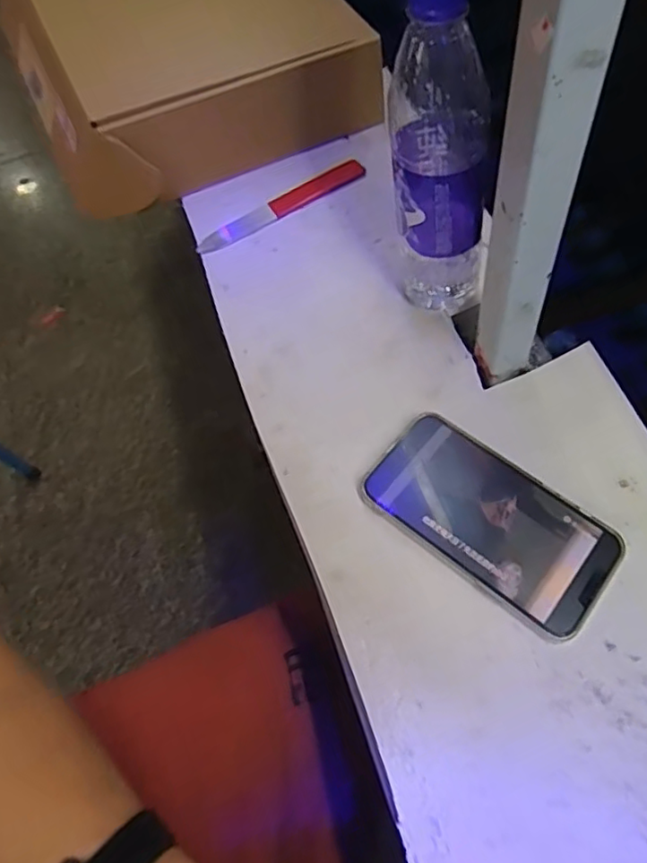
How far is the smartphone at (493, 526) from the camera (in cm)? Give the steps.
Edges: (385, 453), (599, 598)
Physical size across the line of sight ≈ 16.8 cm
Size in pixels = √((599 - 385)² + (598 - 453)²) = 258 px
Focal length ≈ 610 px
Depth = focal length × physical size / size in pixels = 610 × 16.8 / 258 = 39.7 cm
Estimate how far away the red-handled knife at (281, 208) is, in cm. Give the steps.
Edges: (197, 250), (362, 164)
Physical size across the line of sight ≈ 16.9 cm
Size in pixels = √((362 - 197)² + (250 - 164)²) = 186 px
Depth = focal length × physical size / size in pixels = 610 × 16.9 / 186 = 55.4 cm
